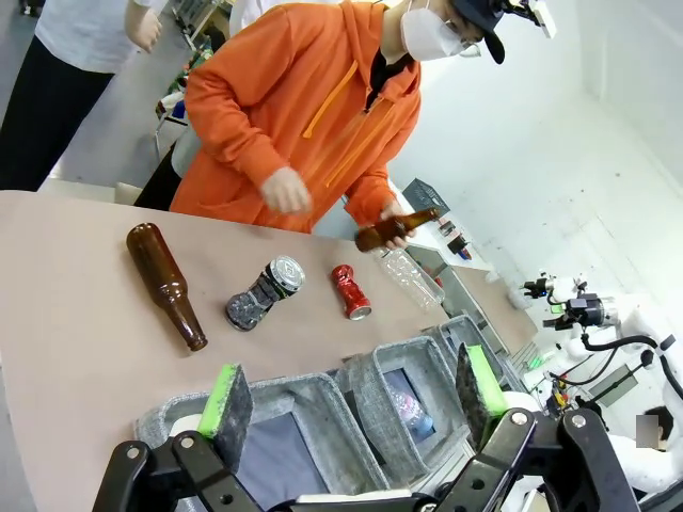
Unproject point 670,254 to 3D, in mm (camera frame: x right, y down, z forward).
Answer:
(2739, -69, 2396)

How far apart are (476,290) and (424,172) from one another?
115.1 cm

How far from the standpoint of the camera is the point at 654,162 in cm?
245.2

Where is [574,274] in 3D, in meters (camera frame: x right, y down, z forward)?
(1.979, 0.103, 2.903)

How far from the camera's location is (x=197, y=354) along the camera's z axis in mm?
488

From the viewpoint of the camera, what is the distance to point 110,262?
0.468m

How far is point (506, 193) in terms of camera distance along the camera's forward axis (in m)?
3.260

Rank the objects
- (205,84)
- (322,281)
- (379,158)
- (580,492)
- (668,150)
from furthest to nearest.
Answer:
(668,150) > (379,158) > (322,281) > (205,84) > (580,492)

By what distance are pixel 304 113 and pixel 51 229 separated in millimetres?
489

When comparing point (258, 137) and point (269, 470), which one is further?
point (258, 137)

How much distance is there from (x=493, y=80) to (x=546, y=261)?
5.416 feet

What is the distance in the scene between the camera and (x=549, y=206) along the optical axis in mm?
3041

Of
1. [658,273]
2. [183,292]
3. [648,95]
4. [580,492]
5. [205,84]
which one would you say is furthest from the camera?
[658,273]

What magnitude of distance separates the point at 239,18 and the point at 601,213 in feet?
10.287

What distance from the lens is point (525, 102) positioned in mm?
2609

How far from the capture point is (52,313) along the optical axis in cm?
36.0

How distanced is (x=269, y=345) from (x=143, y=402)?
0.804 ft

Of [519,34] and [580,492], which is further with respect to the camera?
[519,34]

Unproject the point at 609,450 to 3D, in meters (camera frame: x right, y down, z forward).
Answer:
(0.066, 0.046, 0.071)

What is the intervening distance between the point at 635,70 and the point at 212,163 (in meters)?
2.646

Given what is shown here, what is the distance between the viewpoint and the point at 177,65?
10.224 ft

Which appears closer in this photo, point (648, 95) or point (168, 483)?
point (168, 483)

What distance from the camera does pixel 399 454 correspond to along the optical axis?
528 millimetres
